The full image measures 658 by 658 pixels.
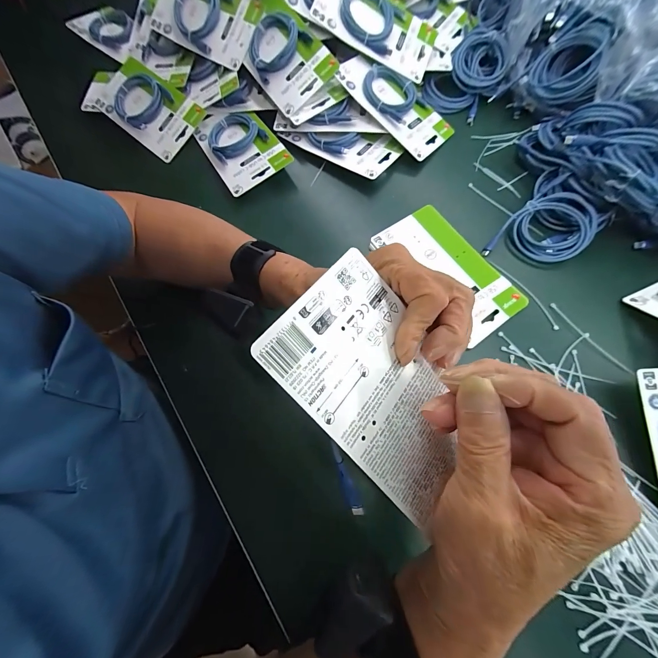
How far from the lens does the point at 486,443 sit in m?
0.143

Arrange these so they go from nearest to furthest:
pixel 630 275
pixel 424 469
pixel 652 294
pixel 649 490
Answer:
pixel 424 469, pixel 649 490, pixel 652 294, pixel 630 275

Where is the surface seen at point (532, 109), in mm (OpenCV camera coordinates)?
(314, -337, 462)

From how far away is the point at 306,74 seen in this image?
435mm

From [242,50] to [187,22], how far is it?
0.115 metres

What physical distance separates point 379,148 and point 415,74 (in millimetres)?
123

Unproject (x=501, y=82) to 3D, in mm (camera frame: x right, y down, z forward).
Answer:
(262, -375, 457)

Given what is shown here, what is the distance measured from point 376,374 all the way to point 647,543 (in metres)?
0.311

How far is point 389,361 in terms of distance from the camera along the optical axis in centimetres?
19.2

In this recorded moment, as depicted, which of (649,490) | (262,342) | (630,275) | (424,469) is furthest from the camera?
(630,275)

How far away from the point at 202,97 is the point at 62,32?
7.100 ft

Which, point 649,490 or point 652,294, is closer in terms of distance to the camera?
point 649,490

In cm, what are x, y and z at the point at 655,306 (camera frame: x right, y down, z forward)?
(36.3, -2.5, 33.4)

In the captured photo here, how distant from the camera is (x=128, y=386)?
1.009ft

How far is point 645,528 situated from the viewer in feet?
0.885

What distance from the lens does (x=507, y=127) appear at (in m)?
0.456

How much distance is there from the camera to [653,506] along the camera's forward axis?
0.277m

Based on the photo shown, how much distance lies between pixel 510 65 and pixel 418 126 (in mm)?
168

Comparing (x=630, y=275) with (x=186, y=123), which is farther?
(x=186, y=123)

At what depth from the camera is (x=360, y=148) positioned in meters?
0.441

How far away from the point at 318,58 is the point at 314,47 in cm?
1.5

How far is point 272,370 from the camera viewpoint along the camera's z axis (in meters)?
0.154

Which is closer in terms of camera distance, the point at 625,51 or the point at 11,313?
the point at 11,313
